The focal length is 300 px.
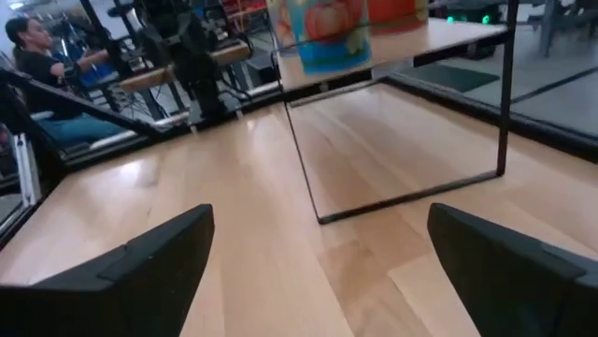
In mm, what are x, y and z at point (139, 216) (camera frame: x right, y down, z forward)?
(-226, 68, 431)

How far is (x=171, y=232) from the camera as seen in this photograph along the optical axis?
7.9 cm

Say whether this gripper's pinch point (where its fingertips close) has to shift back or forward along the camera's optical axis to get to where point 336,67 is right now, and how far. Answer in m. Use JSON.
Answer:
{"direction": "forward", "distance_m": 0.158}

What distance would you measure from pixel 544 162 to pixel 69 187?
76.6 centimetres

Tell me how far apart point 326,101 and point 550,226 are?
0.465 m

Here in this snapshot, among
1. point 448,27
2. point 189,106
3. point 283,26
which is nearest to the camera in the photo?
point 448,27

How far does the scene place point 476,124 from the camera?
16.29 inches

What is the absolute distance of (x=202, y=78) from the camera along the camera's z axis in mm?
651

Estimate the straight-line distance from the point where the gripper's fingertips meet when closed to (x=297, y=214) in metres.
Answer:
0.241

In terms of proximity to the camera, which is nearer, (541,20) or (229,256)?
(229,256)

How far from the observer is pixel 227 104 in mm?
702

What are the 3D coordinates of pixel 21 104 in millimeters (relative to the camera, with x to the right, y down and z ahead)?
(-540, -125, 586)

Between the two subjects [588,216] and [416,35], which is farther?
[416,35]

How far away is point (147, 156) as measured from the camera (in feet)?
2.083

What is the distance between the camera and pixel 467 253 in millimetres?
87

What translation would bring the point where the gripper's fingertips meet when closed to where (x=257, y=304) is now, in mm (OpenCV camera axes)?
(-45, 97, 149)

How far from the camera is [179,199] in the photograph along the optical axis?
44.4cm

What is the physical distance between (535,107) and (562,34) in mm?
1600

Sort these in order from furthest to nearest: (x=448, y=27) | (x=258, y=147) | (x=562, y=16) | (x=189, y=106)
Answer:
(x=562, y=16)
(x=189, y=106)
(x=258, y=147)
(x=448, y=27)

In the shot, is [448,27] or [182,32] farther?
[182,32]

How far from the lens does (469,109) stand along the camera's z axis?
447 millimetres

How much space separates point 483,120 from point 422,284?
290 millimetres

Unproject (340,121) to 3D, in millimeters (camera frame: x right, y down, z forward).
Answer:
(75, -84, 538)

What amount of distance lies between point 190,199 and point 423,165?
32.0 cm

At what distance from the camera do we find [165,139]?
27.07 inches

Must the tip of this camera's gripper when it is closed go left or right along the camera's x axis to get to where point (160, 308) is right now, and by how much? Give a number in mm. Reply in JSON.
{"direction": "left", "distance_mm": 43}

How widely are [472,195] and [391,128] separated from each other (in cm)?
19.0
